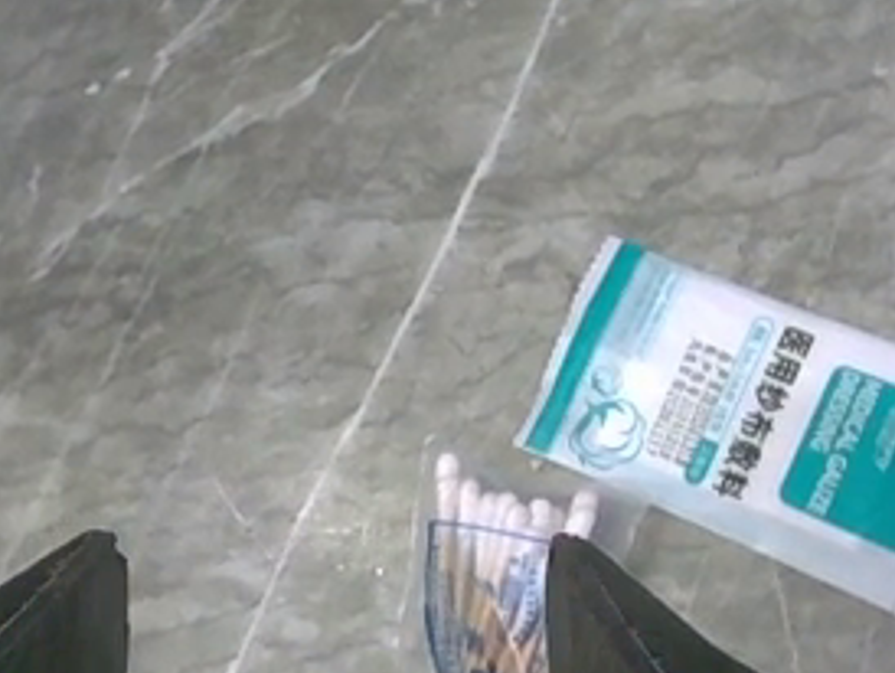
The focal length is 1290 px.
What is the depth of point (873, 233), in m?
0.308
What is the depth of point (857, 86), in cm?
31.7
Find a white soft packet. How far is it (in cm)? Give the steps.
Position in the image: (828, 445)
Opposite edges: (714, 530), (809, 314)
Span in pixels = √((809 − 714)² + (530 − 314)²) = 236 px
Physical span ≈ 5.6 cm
Depth = focal length × physical span / span in pixels = 1290 × 5.6 / 236 = 30.6 cm
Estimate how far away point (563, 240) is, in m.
0.331
